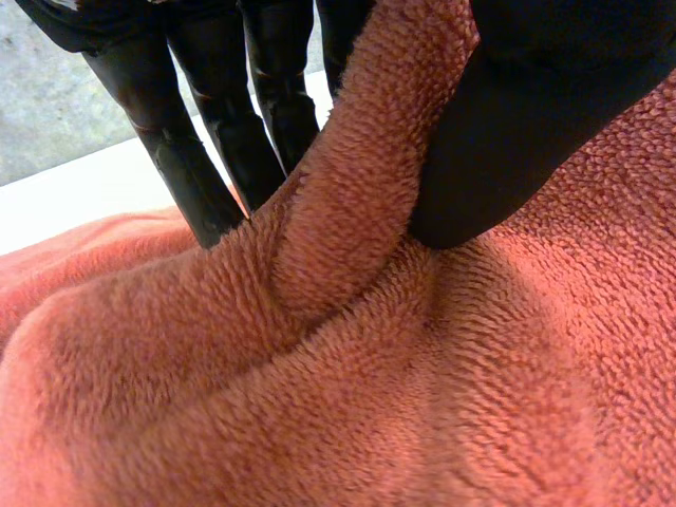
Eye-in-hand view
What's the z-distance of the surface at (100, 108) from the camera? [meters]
0.595 meters
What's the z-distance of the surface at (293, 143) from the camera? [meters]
0.141 meters
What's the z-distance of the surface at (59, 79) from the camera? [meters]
0.549 meters
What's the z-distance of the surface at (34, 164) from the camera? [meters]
0.548 meters
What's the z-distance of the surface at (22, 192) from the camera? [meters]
0.497 meters
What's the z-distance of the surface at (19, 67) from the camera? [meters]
0.516 meters
